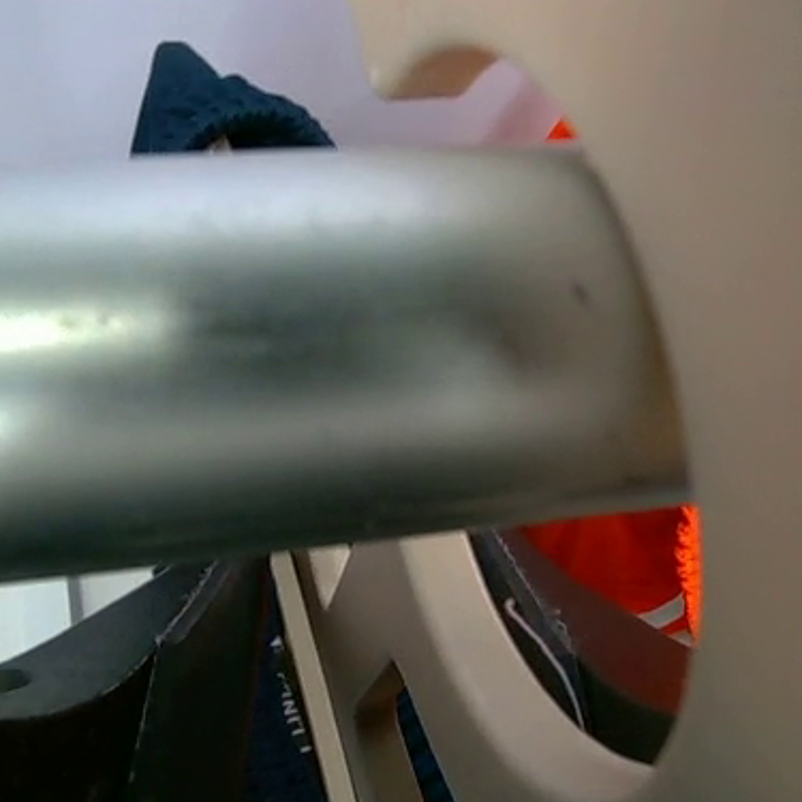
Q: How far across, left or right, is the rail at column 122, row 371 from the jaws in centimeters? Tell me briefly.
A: Around 0.7 centimetres to the left.
